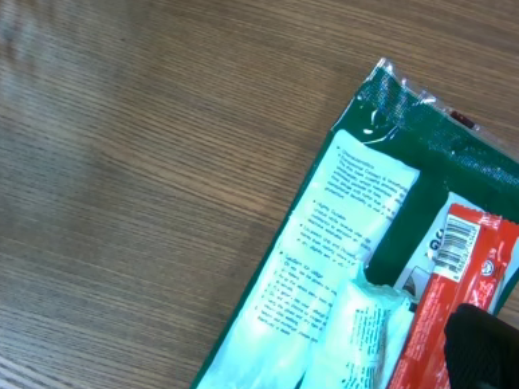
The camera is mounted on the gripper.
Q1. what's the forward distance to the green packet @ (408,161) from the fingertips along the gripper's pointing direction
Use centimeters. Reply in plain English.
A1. 15.4 cm along the approach axis.

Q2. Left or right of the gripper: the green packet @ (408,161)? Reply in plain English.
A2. From what I can see, right.

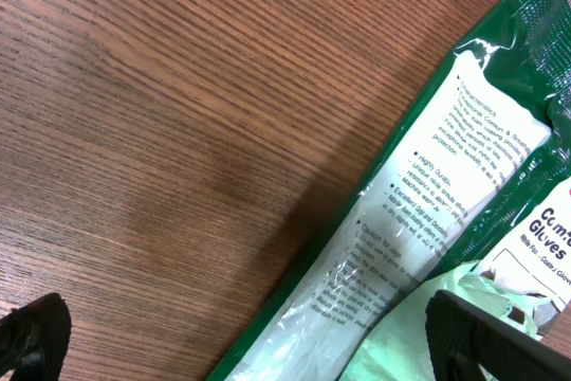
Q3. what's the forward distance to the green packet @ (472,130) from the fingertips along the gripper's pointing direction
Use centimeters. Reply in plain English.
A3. 7.1 cm along the approach axis.

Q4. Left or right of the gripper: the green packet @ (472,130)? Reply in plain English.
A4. From what I can see, right.

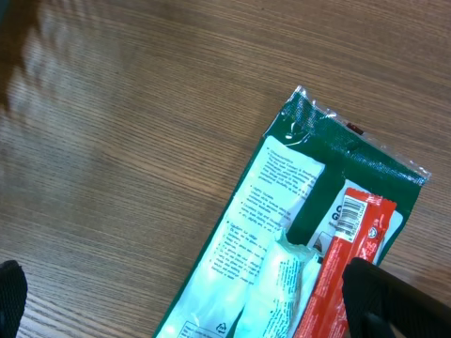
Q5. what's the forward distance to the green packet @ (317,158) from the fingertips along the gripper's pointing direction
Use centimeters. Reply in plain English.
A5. 15.4 cm along the approach axis.

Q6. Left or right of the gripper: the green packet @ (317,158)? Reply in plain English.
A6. From what I can see, right.

